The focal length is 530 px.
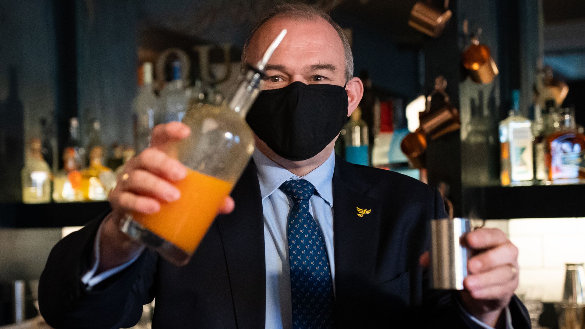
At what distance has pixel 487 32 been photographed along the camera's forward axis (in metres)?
2.32

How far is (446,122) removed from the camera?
6.90ft

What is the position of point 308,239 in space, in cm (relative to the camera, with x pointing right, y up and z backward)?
(4, -19, -134)

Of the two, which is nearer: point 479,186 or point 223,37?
point 479,186

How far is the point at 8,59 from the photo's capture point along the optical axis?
249cm

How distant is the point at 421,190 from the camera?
4.97ft

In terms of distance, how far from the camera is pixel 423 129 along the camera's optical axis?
2.16m

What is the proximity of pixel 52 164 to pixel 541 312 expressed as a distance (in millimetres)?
2439

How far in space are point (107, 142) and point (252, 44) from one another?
5.21 ft

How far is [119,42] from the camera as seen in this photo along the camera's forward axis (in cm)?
287

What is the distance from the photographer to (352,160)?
231cm

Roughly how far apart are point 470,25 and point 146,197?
1.87m

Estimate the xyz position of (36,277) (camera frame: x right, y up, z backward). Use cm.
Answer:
(-125, -55, -261)

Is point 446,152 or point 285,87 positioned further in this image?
point 446,152

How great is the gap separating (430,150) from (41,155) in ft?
6.06

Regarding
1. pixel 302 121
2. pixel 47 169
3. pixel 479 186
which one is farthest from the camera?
pixel 47 169

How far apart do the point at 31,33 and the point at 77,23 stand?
27 cm

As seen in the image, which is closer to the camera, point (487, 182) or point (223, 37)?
point (487, 182)

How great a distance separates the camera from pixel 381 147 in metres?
2.43

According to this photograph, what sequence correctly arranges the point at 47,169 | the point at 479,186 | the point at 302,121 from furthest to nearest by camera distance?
the point at 47,169, the point at 479,186, the point at 302,121

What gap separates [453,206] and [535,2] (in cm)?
112

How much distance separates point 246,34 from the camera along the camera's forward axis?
9.00 feet

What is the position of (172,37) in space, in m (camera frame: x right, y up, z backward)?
(-0.63, 0.67, -2.81)
